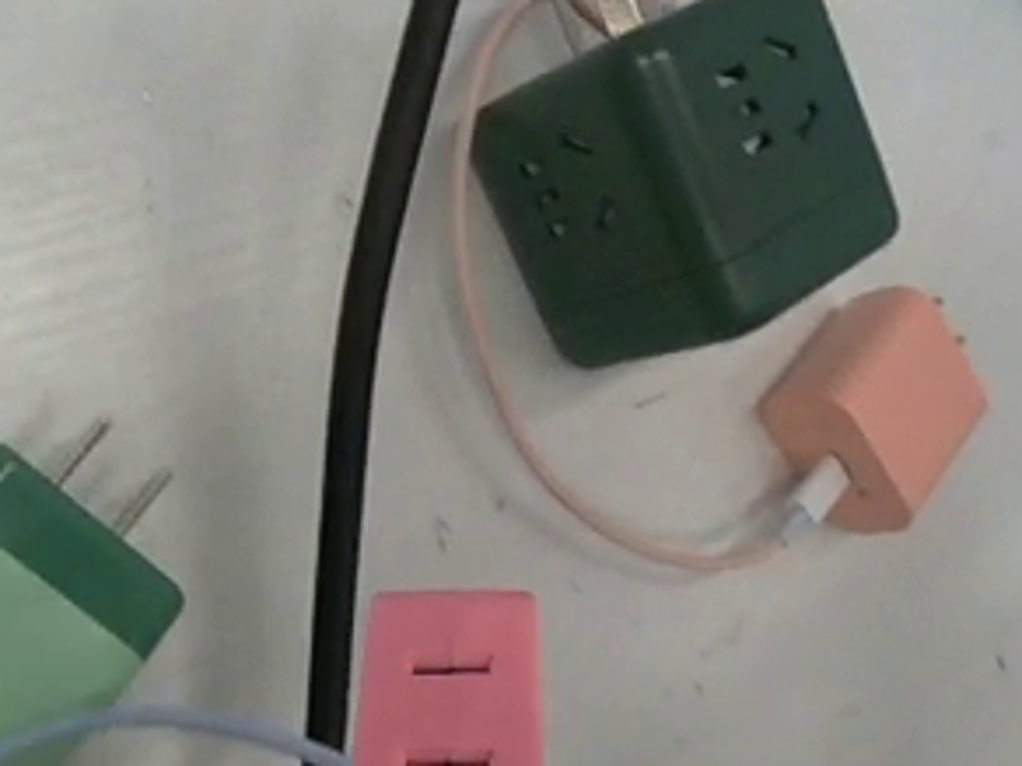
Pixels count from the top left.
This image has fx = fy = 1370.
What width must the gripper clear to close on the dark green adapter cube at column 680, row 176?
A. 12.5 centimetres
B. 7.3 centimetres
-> B.
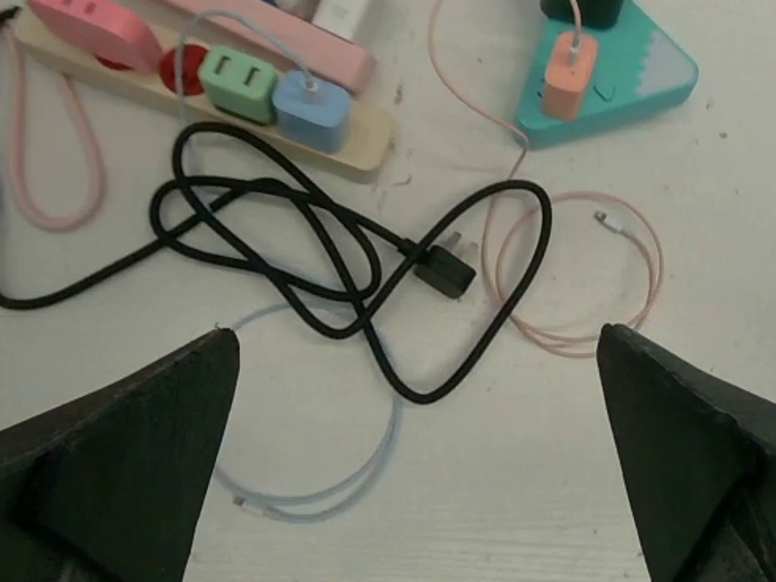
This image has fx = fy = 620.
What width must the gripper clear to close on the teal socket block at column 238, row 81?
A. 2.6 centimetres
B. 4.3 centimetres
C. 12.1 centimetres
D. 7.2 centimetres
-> B.
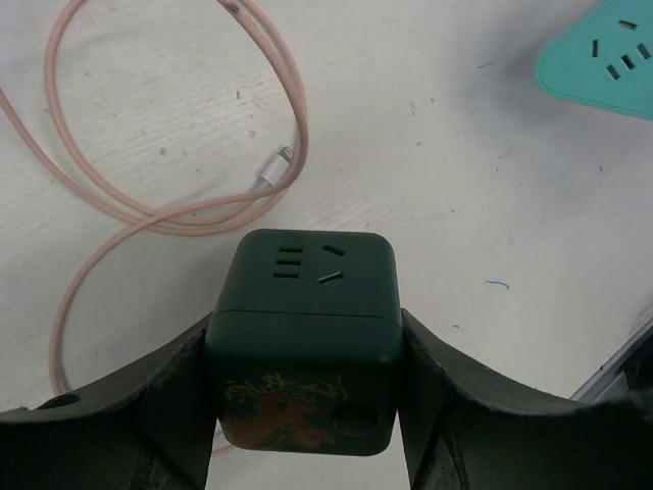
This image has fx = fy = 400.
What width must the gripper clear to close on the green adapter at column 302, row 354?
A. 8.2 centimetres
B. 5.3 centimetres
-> B.
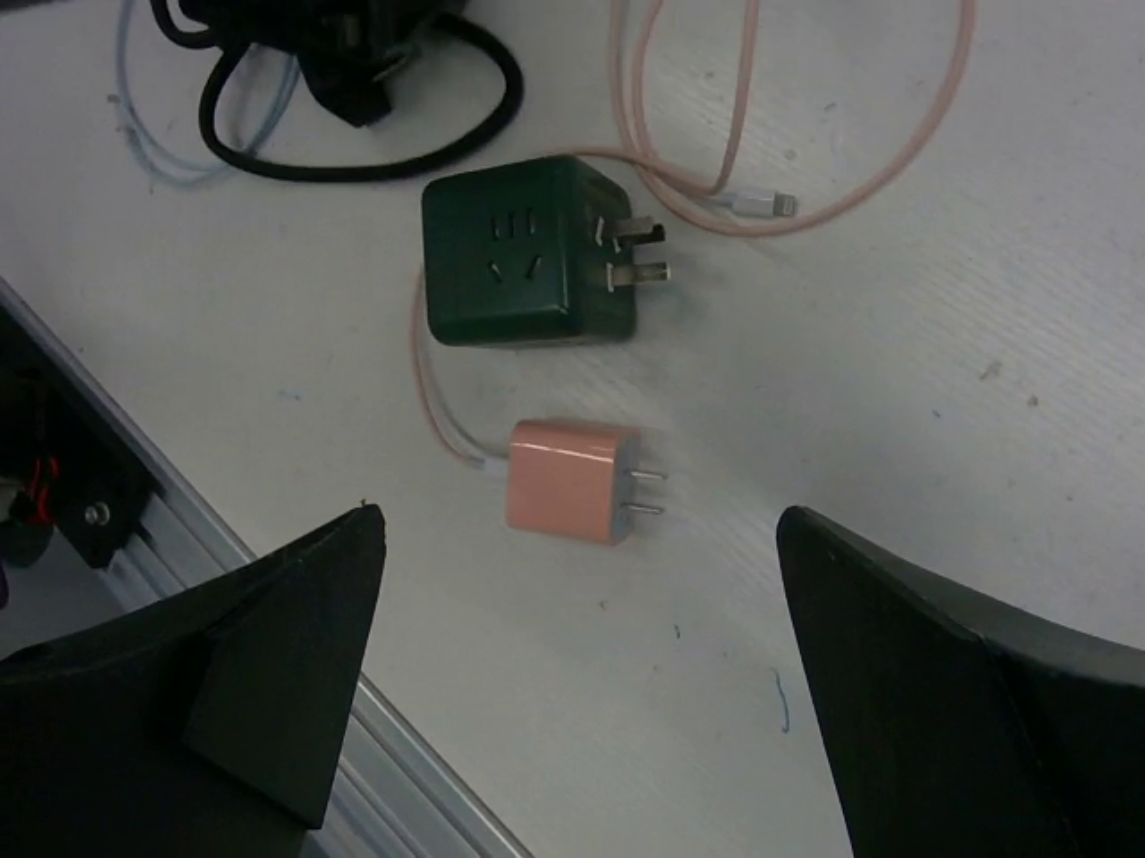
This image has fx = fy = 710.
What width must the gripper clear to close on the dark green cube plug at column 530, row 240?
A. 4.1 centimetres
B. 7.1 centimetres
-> B.
